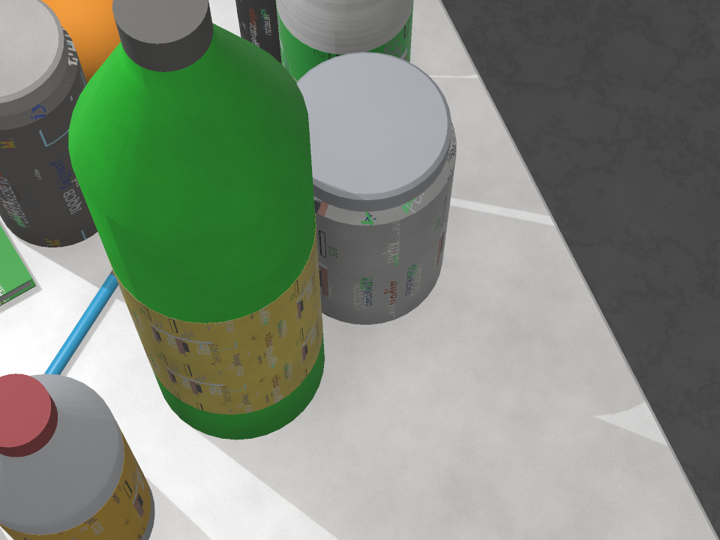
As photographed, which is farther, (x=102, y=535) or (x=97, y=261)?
(x=97, y=261)

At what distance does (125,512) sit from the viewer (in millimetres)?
612

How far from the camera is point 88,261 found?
0.73 meters

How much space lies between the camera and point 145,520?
2.144 feet

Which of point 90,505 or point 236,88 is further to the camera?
point 90,505

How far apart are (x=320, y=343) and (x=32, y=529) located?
6.68 inches

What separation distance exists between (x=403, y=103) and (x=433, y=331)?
0.500 ft

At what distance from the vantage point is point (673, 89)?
185.4 centimetres

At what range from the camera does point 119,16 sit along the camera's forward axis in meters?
0.43

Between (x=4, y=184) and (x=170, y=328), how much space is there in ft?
0.52

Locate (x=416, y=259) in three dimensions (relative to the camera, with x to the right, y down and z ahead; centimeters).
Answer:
(2.7, -0.5, 65.9)

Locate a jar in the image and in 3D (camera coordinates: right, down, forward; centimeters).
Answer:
(378, 184), at (0.8, -3.7, 59.3)

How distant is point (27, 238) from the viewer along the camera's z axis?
0.73 metres

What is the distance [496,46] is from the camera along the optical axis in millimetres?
1883

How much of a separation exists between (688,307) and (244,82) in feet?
4.40

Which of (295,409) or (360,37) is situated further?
(295,409)

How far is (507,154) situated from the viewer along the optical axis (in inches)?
29.96

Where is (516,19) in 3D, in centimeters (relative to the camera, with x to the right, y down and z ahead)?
(21.8, -34.9, 190.2)
